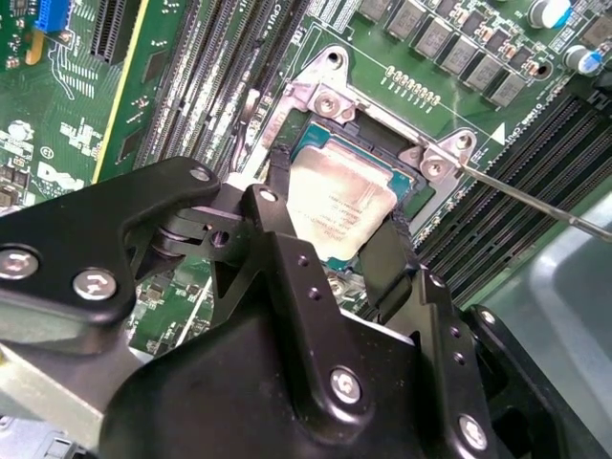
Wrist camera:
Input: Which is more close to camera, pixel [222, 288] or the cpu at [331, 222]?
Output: pixel [222, 288]
